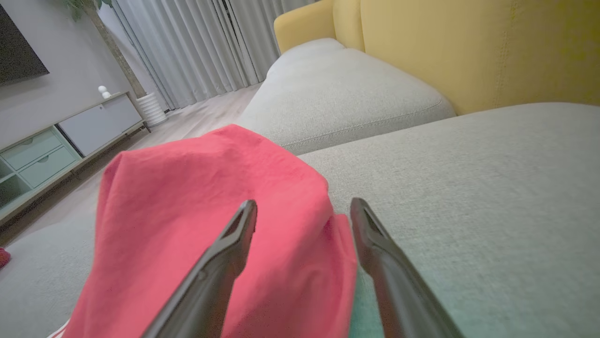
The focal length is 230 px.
Between pixel (412, 80) and pixel (84, 169), the object deeper in the scene is pixel (84, 169).
The distance between the lens and pixel (284, 82) is 88 cm.
Seen from the camera, of pixel (268, 30) and pixel (207, 265) the further one is pixel (268, 30).
The z-distance from the camera to pixel (495, 14) is 36 cm.
The camera's distance to pixel (160, 118) comes out to 292 cm.
